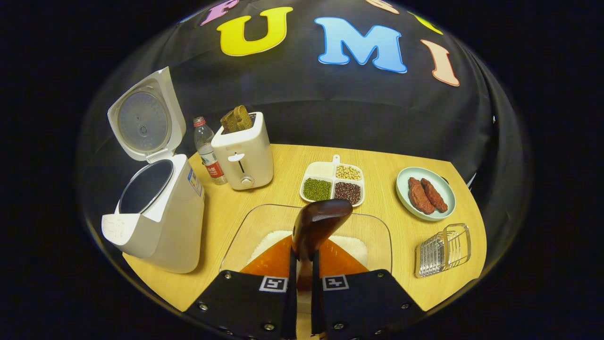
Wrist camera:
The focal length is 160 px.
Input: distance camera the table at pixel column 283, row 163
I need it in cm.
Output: 46.2
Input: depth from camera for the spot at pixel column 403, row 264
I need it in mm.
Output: 187
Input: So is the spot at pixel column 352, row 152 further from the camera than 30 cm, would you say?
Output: yes
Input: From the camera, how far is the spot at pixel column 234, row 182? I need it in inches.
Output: 13.6
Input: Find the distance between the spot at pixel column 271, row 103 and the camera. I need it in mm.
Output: 502
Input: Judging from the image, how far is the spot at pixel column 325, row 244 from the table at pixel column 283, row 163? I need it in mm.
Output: 372
